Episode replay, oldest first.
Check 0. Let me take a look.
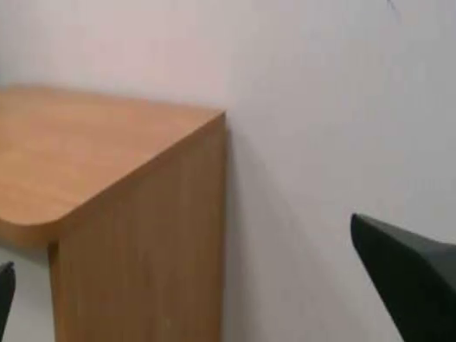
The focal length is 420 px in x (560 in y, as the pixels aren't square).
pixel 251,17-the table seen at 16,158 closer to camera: The table seen at 16,158.
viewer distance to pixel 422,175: 50.6 centimetres.
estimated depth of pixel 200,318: 56.2 centimetres.
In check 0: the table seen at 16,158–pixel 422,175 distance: 43.6 centimetres.
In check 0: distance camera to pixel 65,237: 29.5 centimetres.
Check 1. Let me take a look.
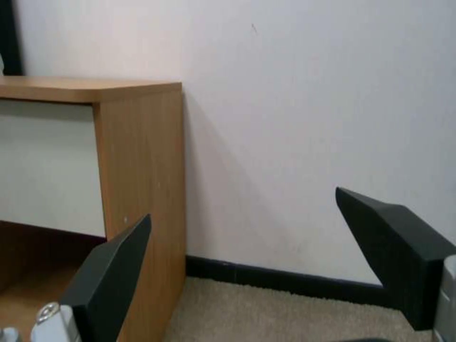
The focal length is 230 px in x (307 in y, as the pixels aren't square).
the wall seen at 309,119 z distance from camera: 57.5 centimetres.
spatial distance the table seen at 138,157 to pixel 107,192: 8.6 centimetres.
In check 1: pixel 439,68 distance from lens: 50.3 centimetres.
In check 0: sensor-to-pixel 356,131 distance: 52.1 centimetres.
